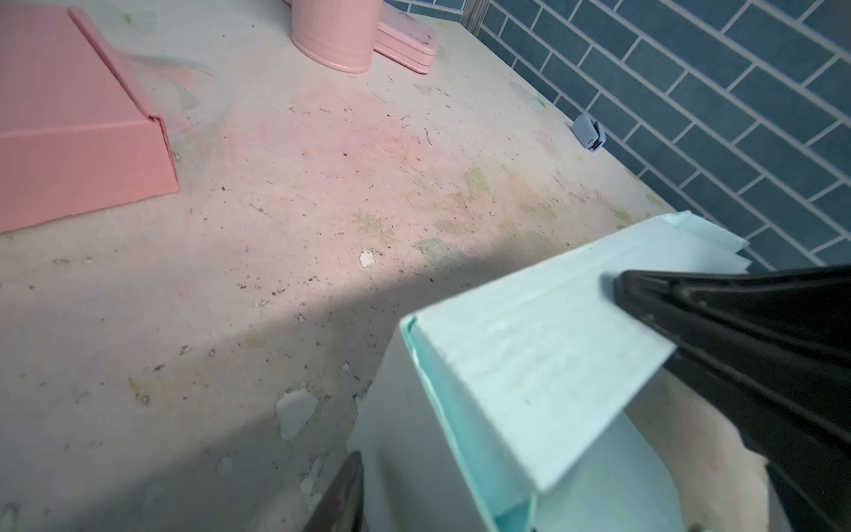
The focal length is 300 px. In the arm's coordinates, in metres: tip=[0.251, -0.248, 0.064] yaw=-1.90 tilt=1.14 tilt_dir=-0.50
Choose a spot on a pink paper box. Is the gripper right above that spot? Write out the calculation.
Pink paper box: at (84, 141)
Where the gripper would land: (411, 463)
Error right in the picture ≈ -0.153 m
Error up in the picture ≈ 0.119 m
Picture right, in the arm's axes = (cos(yaw), sin(yaw)) = (cos(-1.90), sin(-1.90)) = (-0.323, -0.946)
Picture up, in the arm's axes = (-sin(yaw), cos(yaw)) = (0.946, -0.323)
Move = error right × picture right + error up × picture up = -0.153 × (-0.323, -0.946) + 0.119 × (0.946, -0.323) = (0.162, 0.106) m
New position = tip + move = (0.251, -0.248) + (0.162, 0.106) = (0.413, -0.142) m
Distance to move = √(0.162² + 0.106²) = 0.194 m
Lined up (within 0.02 m)? 0.194 ≥ 0.02, so no
